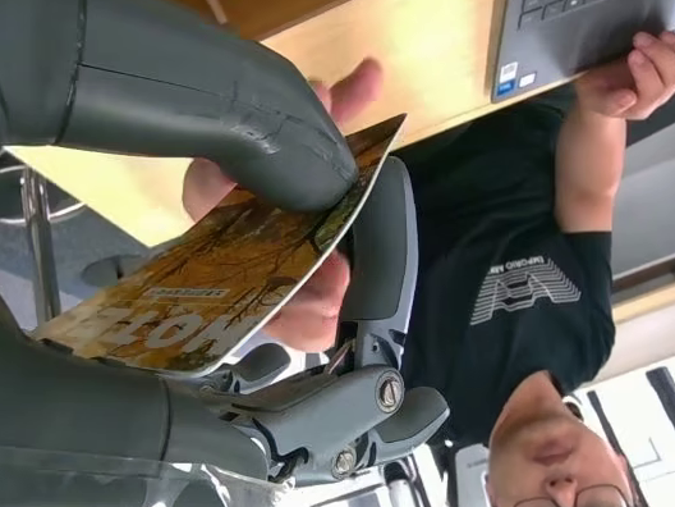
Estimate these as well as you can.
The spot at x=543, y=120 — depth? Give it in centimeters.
85.1 cm.
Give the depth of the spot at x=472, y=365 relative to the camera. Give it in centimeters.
74.6 cm.
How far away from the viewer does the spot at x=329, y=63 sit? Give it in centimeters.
46.9 cm.
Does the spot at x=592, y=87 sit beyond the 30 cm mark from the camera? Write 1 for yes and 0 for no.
1
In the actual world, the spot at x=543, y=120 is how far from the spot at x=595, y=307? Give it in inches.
11.6 in.
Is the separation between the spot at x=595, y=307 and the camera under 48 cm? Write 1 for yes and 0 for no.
0
